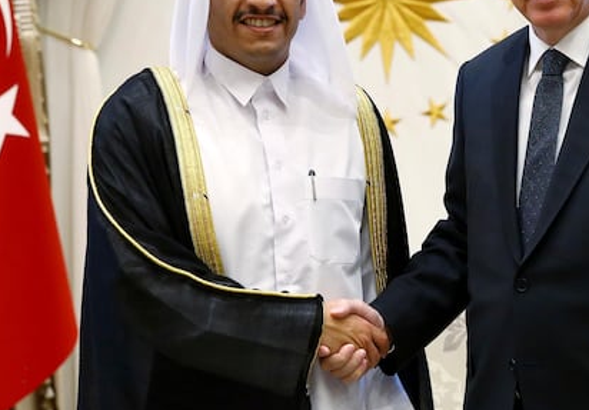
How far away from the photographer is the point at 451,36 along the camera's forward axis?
4931 mm

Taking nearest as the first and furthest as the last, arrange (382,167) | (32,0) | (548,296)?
(548,296) < (382,167) < (32,0)

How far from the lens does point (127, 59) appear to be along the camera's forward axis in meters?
5.04

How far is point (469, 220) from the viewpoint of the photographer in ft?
8.59

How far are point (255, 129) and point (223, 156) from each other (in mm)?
97

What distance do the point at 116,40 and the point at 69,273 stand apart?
0.82 metres

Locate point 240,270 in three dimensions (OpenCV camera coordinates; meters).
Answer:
(-0.10, 0.12, 2.73)

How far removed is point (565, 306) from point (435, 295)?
36 centimetres

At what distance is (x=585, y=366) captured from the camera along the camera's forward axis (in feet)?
7.96

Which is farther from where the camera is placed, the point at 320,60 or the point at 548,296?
the point at 320,60

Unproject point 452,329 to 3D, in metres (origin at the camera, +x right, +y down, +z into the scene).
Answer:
(0.52, 0.41, 4.73)

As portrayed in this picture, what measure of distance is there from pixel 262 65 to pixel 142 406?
689 millimetres

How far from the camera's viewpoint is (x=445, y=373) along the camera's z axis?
474 centimetres

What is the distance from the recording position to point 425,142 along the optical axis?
4.95 metres

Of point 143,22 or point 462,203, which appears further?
point 143,22

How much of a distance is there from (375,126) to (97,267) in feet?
2.06

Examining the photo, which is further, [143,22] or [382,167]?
[143,22]

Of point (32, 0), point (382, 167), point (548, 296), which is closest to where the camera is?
point (548, 296)

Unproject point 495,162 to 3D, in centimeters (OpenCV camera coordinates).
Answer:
(36, -8, 255)

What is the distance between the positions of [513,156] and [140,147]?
717mm

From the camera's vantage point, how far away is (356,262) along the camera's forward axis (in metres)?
2.81

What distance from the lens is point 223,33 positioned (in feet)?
9.15

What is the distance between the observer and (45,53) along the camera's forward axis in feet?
16.3
